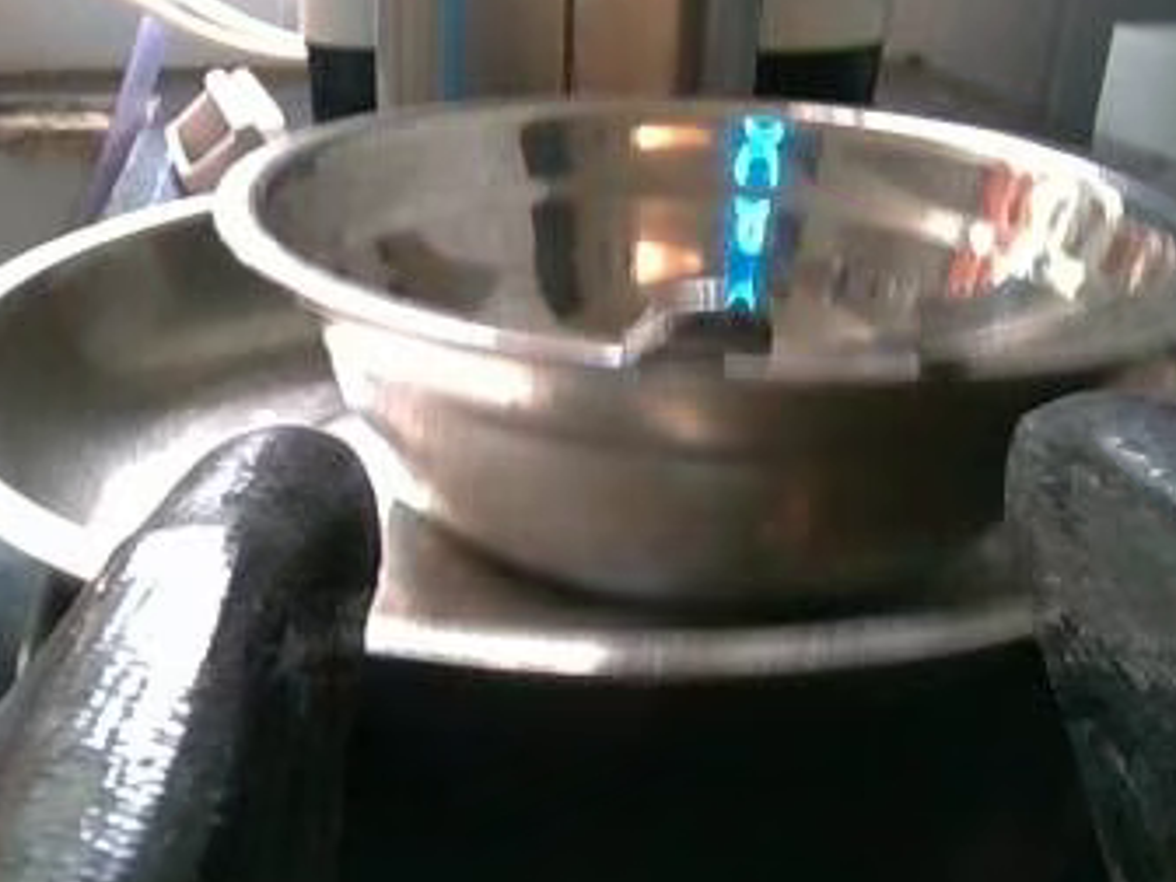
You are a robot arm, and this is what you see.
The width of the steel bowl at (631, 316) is 10.1 centimetres.
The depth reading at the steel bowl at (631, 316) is 23.3 centimetres.
